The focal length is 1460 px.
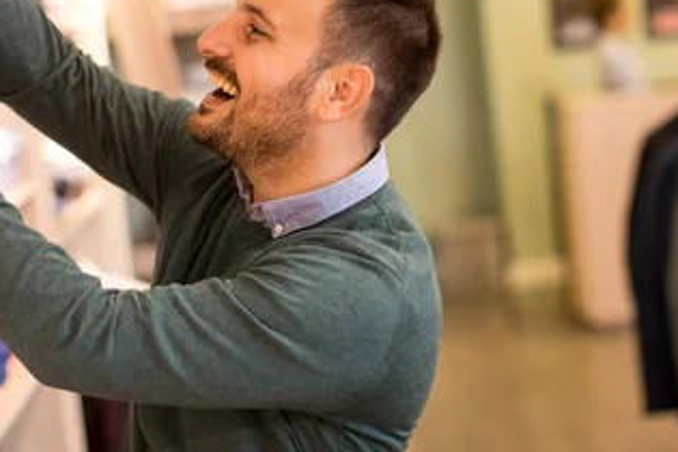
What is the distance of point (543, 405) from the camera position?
18.5 feet

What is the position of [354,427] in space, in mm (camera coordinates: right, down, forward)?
(17, 230, 1670)

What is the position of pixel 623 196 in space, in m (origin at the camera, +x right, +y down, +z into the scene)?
(1.37, -0.14, 7.00)

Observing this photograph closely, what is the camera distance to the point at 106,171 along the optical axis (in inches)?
76.1

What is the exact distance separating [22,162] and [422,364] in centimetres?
112

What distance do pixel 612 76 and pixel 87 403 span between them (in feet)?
16.3

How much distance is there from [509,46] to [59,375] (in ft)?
23.4

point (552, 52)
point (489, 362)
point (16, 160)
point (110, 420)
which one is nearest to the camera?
point (16, 160)

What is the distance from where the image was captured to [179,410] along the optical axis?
167cm

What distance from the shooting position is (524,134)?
8399 millimetres

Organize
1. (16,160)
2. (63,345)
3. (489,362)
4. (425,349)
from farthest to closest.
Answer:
(489,362) > (16,160) > (425,349) > (63,345)

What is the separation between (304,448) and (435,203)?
24.0ft

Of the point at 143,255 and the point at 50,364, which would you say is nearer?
the point at 50,364

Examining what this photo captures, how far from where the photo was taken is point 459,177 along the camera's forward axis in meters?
8.92

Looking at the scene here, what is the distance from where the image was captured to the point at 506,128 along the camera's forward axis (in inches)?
330

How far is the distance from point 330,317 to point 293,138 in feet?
0.79

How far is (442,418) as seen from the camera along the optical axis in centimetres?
557

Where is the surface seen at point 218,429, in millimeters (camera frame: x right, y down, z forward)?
(-134, 227, 1635)

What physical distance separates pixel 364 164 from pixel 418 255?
0.42 ft

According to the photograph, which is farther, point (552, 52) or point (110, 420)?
point (552, 52)

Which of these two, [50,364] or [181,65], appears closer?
[50,364]

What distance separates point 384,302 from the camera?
1577mm

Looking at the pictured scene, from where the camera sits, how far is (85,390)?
56.9 inches
